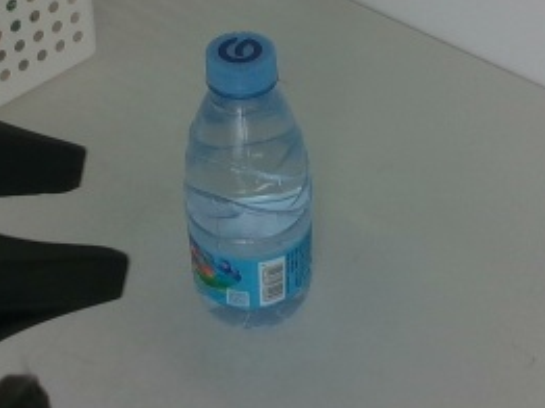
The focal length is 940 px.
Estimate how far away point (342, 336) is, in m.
0.511
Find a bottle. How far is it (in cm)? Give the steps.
Pixel: (246, 157)
Edge pixels: (186, 180), (308, 180)
Size in the image = 308 - 186 = 122 px
Physical size ≈ 5.9 cm
Depth = focal length * physical size / size in the image = 940 * 5.9 / 122 = 45.5 cm
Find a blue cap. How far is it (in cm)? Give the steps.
Pixel: (242, 51)
Edge pixels: (206, 64), (275, 64)
Size in the image = 275 - 206 = 69 px
Physical size ≈ 3.0 cm
Depth = focal length * physical size / size in the image = 940 * 3.0 / 69 = 40.9 cm
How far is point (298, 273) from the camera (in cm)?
49.2
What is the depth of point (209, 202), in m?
0.449
